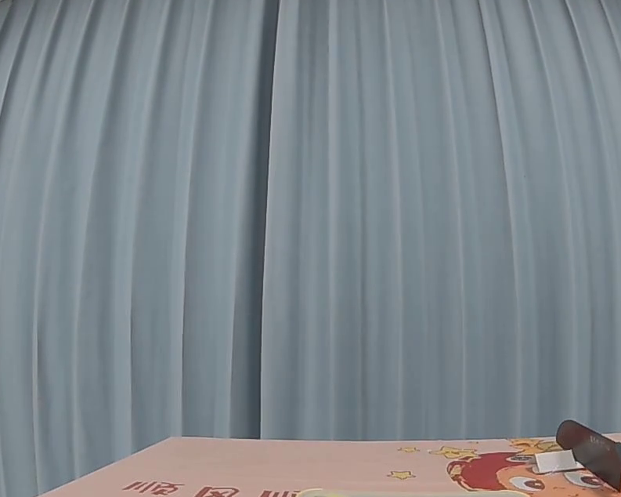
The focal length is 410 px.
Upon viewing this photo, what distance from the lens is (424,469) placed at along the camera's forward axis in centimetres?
50.1

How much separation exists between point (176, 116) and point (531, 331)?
1.453 metres

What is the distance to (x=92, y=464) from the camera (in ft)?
3.929

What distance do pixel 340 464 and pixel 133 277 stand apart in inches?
41.86

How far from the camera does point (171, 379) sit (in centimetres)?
124.5

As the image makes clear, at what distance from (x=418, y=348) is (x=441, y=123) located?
790mm

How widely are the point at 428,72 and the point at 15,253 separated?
5.590 ft

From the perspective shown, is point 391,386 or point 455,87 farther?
point 455,87

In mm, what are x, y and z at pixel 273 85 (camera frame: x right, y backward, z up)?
(-130, -1479, 589)

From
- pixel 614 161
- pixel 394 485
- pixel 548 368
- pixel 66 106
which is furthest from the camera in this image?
pixel 66 106

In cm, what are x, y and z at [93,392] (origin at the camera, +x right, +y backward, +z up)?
(-77.2, -128.0, -47.0)

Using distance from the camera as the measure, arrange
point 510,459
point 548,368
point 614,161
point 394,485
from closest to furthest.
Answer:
1. point 394,485
2. point 510,459
3. point 548,368
4. point 614,161

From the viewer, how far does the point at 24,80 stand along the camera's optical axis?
5.469 feet

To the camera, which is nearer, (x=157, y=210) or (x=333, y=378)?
(x=333, y=378)

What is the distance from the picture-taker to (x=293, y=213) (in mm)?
1374

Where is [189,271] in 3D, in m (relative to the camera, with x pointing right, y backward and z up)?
(-0.398, -1.334, -0.067)

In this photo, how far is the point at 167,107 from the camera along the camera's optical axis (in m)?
1.536

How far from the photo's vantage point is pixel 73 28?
1.713 meters

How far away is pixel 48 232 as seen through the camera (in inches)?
56.30

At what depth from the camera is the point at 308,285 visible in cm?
132.3

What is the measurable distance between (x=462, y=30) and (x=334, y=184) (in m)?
0.887

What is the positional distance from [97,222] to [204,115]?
54.2 cm

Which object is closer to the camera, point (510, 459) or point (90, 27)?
point (510, 459)
